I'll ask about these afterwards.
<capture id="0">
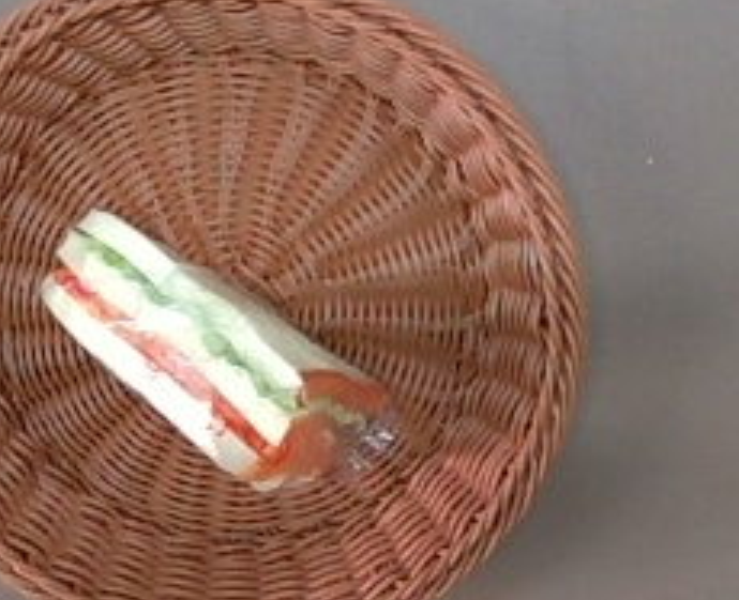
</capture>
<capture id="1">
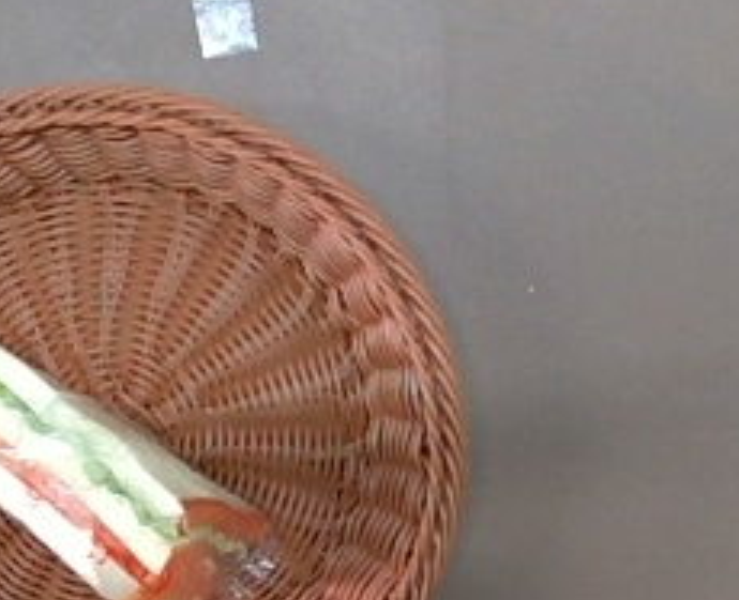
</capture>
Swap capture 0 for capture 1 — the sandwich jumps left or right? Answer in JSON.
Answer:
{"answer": "left"}
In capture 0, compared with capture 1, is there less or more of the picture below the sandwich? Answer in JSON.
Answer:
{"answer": "more"}
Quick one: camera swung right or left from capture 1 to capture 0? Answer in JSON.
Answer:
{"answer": "left"}
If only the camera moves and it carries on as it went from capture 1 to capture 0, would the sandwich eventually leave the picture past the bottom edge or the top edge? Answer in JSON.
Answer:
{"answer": "the top edge"}
